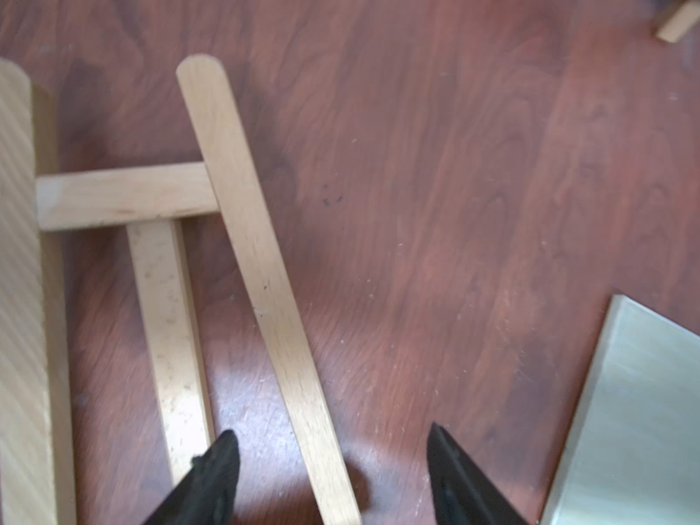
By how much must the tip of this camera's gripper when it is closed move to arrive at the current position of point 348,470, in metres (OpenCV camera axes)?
(0.004, 0.065, 0.080)

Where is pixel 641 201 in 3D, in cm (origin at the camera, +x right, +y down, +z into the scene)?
(22.3, -4.4, 23.8)

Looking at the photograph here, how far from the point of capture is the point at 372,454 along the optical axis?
17.9cm

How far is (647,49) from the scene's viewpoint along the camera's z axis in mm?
237

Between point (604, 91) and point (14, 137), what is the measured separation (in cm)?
34.2

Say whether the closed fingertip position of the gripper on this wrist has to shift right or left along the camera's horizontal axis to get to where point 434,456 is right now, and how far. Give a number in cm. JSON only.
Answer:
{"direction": "right", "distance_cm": 3.0}

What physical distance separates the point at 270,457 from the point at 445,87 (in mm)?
233

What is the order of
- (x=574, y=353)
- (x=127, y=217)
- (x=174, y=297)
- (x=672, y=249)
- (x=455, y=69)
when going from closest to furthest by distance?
1. (x=127, y=217)
2. (x=174, y=297)
3. (x=455, y=69)
4. (x=574, y=353)
5. (x=672, y=249)

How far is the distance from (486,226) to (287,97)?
0.14 meters

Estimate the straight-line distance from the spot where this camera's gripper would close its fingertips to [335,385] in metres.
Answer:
0.08

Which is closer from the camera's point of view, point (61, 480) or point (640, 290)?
point (61, 480)

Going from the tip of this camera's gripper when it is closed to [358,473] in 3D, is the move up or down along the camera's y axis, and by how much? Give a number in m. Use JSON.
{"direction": "down", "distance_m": 0.068}

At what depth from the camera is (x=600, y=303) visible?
228mm

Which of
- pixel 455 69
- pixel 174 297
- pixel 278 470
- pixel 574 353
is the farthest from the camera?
pixel 574 353

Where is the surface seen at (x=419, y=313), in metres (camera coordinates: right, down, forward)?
(0.043, 0.031, 0.187)

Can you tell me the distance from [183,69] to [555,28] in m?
0.24

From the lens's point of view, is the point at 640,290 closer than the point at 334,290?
No

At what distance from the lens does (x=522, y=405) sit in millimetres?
210

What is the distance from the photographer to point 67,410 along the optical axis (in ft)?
0.41

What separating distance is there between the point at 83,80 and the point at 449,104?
7.79 inches

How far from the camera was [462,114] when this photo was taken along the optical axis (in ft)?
0.63

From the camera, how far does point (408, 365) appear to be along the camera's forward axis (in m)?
0.18

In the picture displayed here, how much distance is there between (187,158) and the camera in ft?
0.48

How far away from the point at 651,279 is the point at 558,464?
0.15 m

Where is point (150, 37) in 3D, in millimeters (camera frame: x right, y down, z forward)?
(-99, -104, 143)

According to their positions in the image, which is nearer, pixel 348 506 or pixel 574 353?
pixel 348 506

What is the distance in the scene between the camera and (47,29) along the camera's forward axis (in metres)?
0.13
